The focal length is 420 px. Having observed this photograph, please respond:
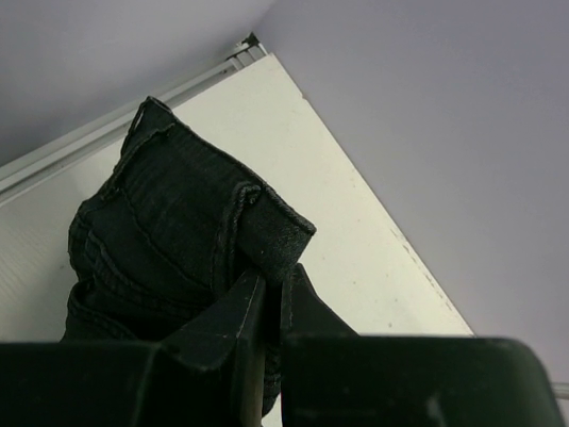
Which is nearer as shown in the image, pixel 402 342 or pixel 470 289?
pixel 402 342

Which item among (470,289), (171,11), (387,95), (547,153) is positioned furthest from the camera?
(470,289)

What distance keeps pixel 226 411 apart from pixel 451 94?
0.588m

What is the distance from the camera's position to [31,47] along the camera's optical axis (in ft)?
1.112

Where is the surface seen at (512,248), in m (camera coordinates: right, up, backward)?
(0.361, -0.056, -0.646)

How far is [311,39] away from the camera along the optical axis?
64.5 cm

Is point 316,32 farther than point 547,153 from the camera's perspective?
Yes

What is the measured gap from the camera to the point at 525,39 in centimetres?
47.7

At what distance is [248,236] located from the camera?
13.7 cm

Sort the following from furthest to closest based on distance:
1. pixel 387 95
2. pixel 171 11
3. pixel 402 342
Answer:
pixel 387 95 > pixel 171 11 > pixel 402 342

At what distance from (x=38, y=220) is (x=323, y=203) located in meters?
0.399

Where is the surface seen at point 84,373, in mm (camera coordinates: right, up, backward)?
(-16, -12, -32)

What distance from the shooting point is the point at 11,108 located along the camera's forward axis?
0.388 meters

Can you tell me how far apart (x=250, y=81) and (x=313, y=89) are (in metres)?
0.108

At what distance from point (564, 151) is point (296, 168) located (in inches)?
14.40

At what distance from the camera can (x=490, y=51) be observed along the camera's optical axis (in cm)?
50.5

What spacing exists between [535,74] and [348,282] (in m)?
0.375

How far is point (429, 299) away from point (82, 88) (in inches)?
25.20

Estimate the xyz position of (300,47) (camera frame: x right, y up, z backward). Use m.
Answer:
(0.025, 0.263, -0.664)

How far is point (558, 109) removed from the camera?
19.55 inches

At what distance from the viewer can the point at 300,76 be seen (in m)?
0.695

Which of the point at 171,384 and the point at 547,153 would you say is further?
the point at 547,153

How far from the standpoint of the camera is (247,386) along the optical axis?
0.084 metres
